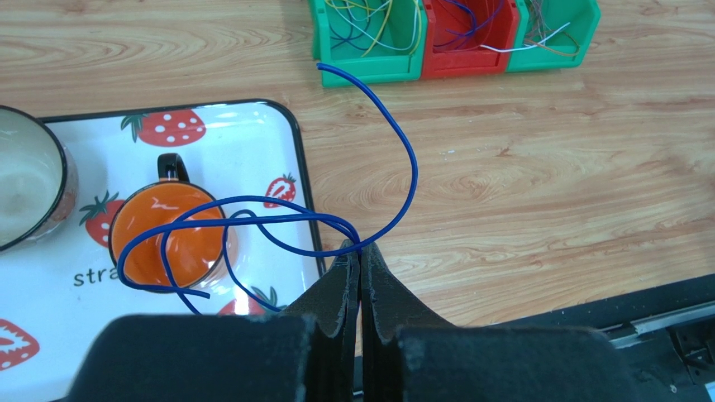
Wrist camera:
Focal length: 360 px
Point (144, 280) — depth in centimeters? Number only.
28.7
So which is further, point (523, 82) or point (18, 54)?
point (523, 82)
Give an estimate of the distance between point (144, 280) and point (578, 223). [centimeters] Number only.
49.0
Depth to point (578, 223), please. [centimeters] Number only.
46.7
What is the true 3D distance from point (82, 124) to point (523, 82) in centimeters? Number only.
53.6
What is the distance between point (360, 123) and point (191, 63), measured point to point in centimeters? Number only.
20.6
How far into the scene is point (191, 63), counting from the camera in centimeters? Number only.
41.4
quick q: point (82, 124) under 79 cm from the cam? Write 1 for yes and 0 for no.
1
